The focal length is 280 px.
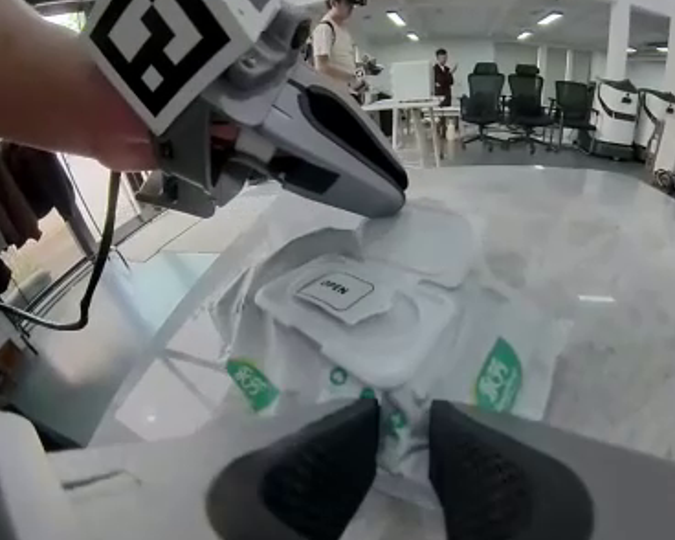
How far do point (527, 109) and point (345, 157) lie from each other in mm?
4291

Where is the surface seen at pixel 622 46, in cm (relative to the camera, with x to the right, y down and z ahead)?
(391.3, -337.2, 192.9)

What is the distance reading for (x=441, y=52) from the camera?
382.0cm

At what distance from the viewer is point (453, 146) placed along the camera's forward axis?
355.4 centimetres

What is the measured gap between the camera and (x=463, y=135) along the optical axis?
385.8 cm

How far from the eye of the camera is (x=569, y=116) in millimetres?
2611

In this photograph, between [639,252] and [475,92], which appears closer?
[639,252]

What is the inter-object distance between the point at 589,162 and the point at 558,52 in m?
4.901

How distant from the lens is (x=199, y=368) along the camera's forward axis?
7.45 inches

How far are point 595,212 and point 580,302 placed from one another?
18.5cm

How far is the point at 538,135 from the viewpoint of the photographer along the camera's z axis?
11.549ft

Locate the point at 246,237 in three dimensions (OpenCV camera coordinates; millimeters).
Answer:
(-111, -38, 340)

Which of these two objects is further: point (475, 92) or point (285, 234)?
point (475, 92)

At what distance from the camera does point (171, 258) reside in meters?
2.159

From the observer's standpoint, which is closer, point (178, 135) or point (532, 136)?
point (178, 135)

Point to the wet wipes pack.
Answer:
(369, 320)

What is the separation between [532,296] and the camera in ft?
0.538

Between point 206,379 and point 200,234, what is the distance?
2552 millimetres
